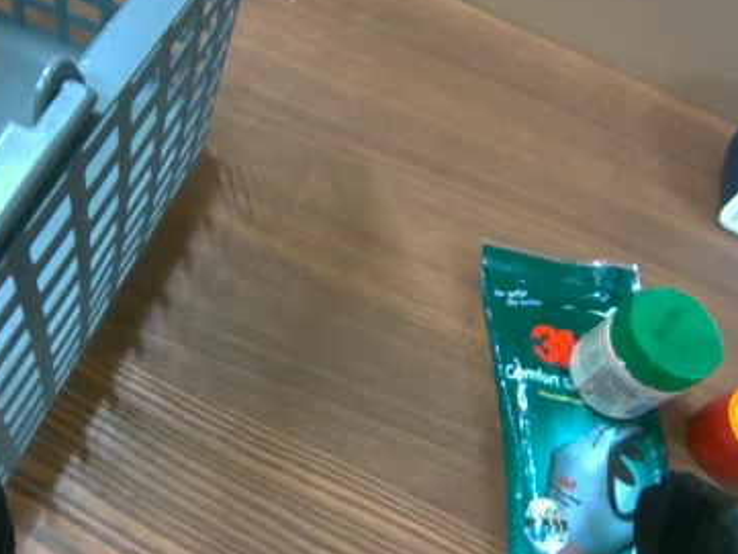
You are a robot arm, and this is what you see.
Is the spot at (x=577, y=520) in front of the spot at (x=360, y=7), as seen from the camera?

Yes.

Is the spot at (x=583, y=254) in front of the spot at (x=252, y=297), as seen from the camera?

No.

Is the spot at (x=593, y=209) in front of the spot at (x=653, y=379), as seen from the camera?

No.

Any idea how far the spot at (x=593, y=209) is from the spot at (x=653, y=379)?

About 21.3 cm apart.

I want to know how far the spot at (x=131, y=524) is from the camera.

Approximately 38.0 cm.

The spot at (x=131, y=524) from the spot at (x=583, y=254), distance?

My estimate is 40.7 cm.

